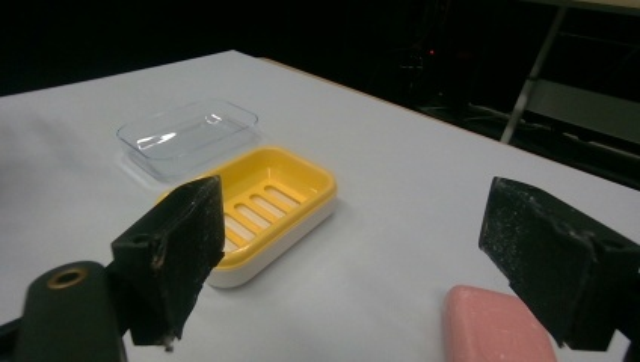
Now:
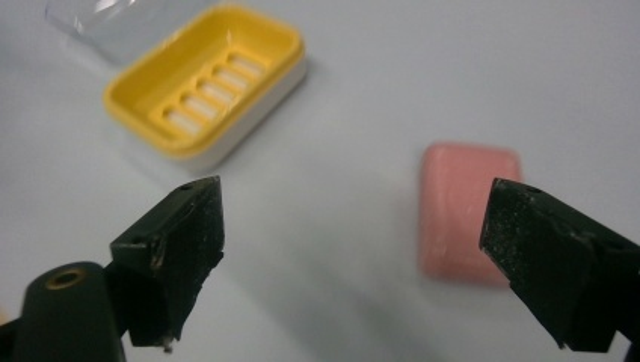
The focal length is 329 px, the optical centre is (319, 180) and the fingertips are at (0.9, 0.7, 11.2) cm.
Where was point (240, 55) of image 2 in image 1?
[276, 188]
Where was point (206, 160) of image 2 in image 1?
[236, 277]
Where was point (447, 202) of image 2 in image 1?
[477, 346]
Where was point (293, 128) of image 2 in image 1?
[320, 259]
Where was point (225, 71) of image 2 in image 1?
[261, 200]
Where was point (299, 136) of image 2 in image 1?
[325, 266]
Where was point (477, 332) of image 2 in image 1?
out of view
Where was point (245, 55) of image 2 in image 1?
[280, 189]
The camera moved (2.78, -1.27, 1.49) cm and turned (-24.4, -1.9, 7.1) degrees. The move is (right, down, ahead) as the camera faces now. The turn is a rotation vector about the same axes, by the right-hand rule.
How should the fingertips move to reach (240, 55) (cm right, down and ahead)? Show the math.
Match in image 1: (276, 188)
Lens distortion: small
Without the rotation = (276, 188) rotated by (24.4, 1.9, -7.1) degrees = (276, 46)
Shift in x = 276 - 240 = 36 px
Pixels from centre = 276 - 319 = -43 px
Depth = (focal length * move right - pixels from centre * move ahead) / shift = (329 * 2.78 - (-43) * 1.49) / 36 = (914.62 - (-64.07)) / 36 = 978.69 / 36 = 27.2 cm
Right of the camera = (x - centre x) * depth / focal length = (240 - 319) * 27.2 / 329 = -6.5 cm
Down from the camera = (y - centre y) * depth / focal length = (55 - 180) * 27.2 / 329 = -10.3 cm
Offset = (right, down, depth) - fingertips = (-6.5, -10.3, 27.2) - (0.9, 0.7, 11.2) = (-7.4, -11.0, 16.0) cm
Is that point where the fingertips would close? no
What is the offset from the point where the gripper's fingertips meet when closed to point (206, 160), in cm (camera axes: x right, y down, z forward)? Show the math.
Match in image 1: (236, 277)
Lens distortion: small
Without the rotation = (236, 277) rotated by (24.4, 1.9, -7.1) degrees = (254, 143)
Shift in x = 254 - 206 = 48 px
Pixels from centre = 254 - 319 = -65 px
Depth = (focal length * move right - pixels from centre * move ahead) / shift = (329 * 2.78 - (-65) * 1.49) / 48 = (914.62 - (-96.85)) / 48 = 1011.47 / 48 = 21.1 cm
Right of the camera = (x - centre x) * depth / focal length = (206 - 319) * 21.1 / 329 = -7.2 cm
Down from the camera = (y - centre y) * depth / focal length = (160 - 180) * 21.1 / 329 = -1.3 cm
Offset = (right, down, depth) - fingertips = (-7.2, -1.3, 21.1) - (0.9, 0.7, 11.2) = (-8.1, -2.0, 9.9) cm
Is that point where the fingertips would close? no
